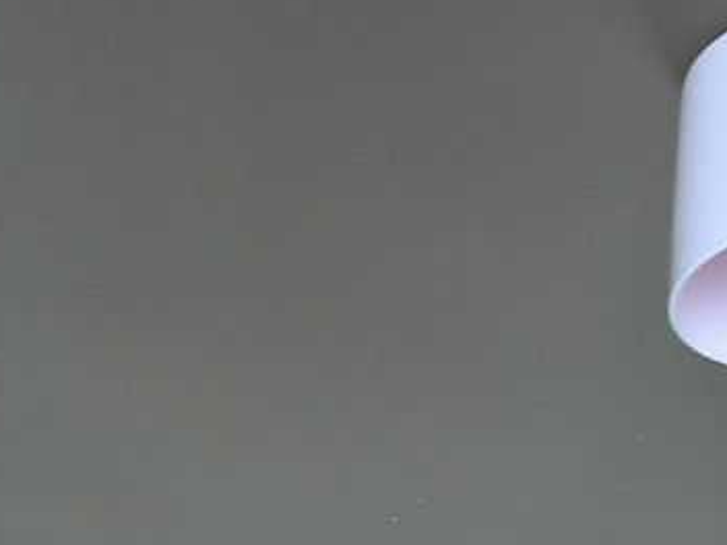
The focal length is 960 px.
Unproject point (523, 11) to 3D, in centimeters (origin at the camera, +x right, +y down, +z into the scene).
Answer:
(4.7, -7.7, 27.9)

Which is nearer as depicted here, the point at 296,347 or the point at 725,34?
the point at 725,34

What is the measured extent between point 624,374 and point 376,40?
233mm

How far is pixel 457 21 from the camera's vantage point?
285 millimetres

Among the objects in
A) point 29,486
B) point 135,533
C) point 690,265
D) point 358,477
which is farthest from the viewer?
point 135,533

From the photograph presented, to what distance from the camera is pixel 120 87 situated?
0.324 m

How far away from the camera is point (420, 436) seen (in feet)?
1.734

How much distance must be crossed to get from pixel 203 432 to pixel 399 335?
0.530 feet

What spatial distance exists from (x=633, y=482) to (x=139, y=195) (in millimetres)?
341

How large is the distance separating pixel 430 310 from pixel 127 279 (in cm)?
13.1

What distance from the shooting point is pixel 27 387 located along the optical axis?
51.8 centimetres

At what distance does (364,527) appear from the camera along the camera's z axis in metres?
0.653

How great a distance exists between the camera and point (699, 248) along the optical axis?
9.21 inches

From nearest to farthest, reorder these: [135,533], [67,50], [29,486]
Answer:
[67,50]
[29,486]
[135,533]

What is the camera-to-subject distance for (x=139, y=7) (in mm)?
294

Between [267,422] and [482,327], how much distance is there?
0.513ft

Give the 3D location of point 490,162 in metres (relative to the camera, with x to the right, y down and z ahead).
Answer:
(0.045, -0.039, 0.336)

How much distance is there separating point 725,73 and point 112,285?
0.274 metres

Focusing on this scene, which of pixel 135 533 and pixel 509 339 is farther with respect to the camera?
pixel 135 533

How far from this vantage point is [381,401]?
0.497 metres

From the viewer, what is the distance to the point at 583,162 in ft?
1.086

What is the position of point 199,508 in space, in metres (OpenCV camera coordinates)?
(-0.107, 0.155, 0.648)

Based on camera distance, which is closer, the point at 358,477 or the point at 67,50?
the point at 67,50
